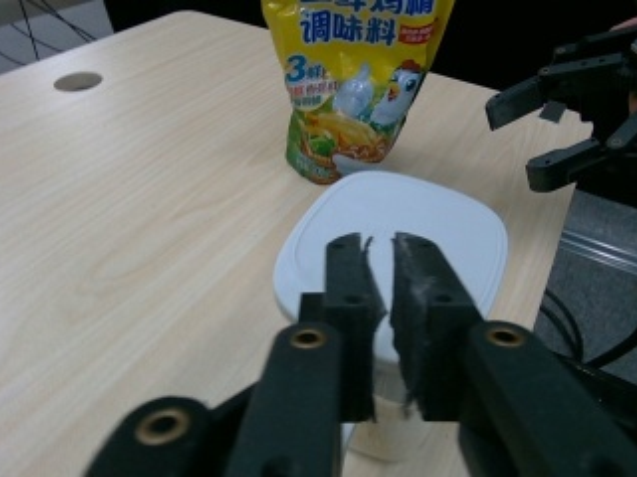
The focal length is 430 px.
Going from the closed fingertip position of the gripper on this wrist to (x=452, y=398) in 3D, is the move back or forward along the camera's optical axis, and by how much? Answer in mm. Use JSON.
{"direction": "back", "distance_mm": 34}

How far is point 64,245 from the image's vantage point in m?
0.31

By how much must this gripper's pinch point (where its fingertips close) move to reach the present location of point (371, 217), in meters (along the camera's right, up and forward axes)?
(0.004, 0.015, 0.050)

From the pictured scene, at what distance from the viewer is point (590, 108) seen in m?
0.29

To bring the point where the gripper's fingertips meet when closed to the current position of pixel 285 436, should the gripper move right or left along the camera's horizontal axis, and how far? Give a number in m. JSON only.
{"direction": "left", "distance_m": 0.020}

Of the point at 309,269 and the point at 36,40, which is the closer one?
the point at 309,269

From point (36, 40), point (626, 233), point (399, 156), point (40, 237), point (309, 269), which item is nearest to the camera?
point (309, 269)

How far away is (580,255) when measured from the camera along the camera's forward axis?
1.09 m

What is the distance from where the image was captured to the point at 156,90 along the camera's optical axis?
0.48 meters

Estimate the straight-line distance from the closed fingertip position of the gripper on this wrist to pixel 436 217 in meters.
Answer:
0.06

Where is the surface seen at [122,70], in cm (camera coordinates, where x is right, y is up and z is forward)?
(-22.6, 19.5, 51.2)

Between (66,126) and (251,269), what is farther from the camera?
(66,126)

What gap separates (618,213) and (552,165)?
1.19 metres

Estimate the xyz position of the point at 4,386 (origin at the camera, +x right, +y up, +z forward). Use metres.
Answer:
(-0.167, -0.079, 0.240)

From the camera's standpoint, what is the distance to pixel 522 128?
43.8cm

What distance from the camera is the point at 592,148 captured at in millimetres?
237

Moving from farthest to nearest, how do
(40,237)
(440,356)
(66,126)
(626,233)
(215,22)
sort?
(626,233) > (215,22) > (66,126) > (40,237) > (440,356)

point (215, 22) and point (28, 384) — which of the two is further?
point (215, 22)

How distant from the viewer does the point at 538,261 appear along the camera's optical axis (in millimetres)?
304

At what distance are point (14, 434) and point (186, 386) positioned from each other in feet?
0.27

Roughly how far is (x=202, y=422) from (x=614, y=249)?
1.29 m

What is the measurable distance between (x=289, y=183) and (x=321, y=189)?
0.03m

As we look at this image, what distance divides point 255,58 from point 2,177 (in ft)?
1.00

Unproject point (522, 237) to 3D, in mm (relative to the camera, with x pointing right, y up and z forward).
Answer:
(156, 1, 321)

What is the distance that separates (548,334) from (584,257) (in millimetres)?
293

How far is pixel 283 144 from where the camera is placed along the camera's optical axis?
407mm

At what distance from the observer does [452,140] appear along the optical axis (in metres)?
0.42
